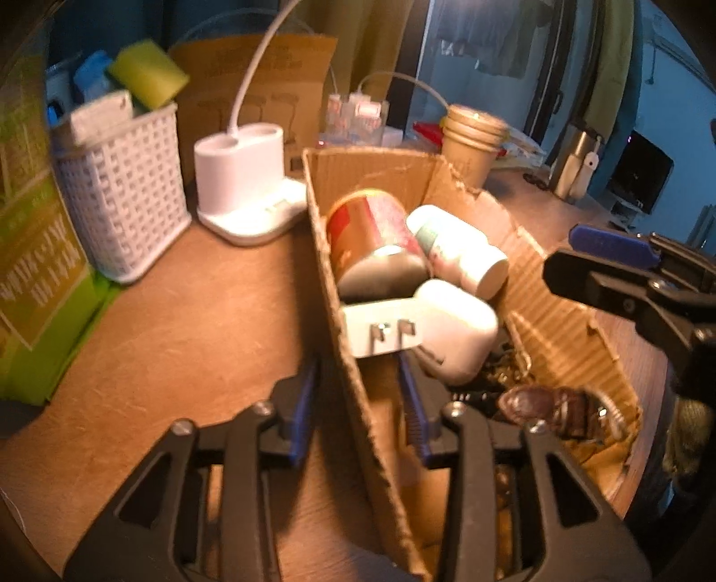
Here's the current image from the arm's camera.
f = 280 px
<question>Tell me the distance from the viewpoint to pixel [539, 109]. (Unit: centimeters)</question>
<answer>Approximately 76.7cm.</answer>
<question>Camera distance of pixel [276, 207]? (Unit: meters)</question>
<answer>The camera is 0.229m from pixel [276, 207].</answer>
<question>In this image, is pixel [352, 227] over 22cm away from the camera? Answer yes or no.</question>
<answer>no</answer>
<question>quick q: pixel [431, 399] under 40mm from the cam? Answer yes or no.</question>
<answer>no</answer>
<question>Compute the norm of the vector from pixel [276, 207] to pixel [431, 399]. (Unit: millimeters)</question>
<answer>About 204mm apart.</answer>
